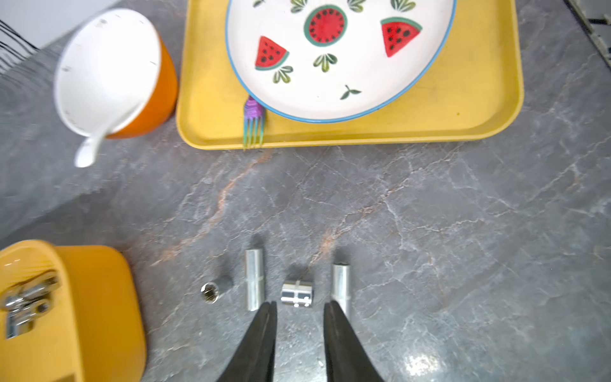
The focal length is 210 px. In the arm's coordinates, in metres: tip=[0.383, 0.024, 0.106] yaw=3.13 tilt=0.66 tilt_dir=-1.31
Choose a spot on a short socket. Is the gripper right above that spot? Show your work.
Short socket: at (296, 293)
Where the gripper would land: (322, 270)
Offset right in the image: about -0.019 m
Offset up in the image: about -0.015 m
Image right, in the arm's axes = (cos(yaw), sin(yaw)) = (cos(3.13), sin(3.13)) = (-1.000, 0.012)
Image up, in the arm's axes = (-sin(yaw), cos(yaw)) = (-0.012, -1.000)
Move = offset right * image right + offset up * image up = -0.019 * (-1.000, 0.012) + (-0.015) * (-0.012, -1.000) = (0.019, 0.015) m
Goal = tip + move = (0.383, 0.024) + (0.019, 0.015) = (0.402, 0.039) m
Distance to move = sqrt(0.019^2 + 0.015^2) = 0.024 m
Lined up (within 0.02 m)? 0.024 >= 0.02, so no
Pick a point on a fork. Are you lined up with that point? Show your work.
Fork: at (253, 127)
Where the gripper would land: (322, 270)
Offset right in the image: about -0.067 m
Offset up in the image: about 0.127 m
Image right, in the arm's axes = (cos(yaw), sin(yaw)) = (cos(3.13), sin(3.13)) = (-1.000, 0.012)
Image up, in the arm's axes = (-sin(yaw), cos(yaw)) = (-0.012, -1.000)
Move = offset right * image right + offset up * image up = -0.067 * (-1.000, 0.012) + 0.127 * (-0.012, -1.000) = (0.065, -0.128) m
Goal = tip + move = (0.383, 0.024) + (0.065, -0.128) = (0.448, -0.104) m
Distance to move = sqrt(0.065^2 + (-0.128)^2) = 0.144 m
Lined up (within 0.02 m)? 0.144 >= 0.02, so no
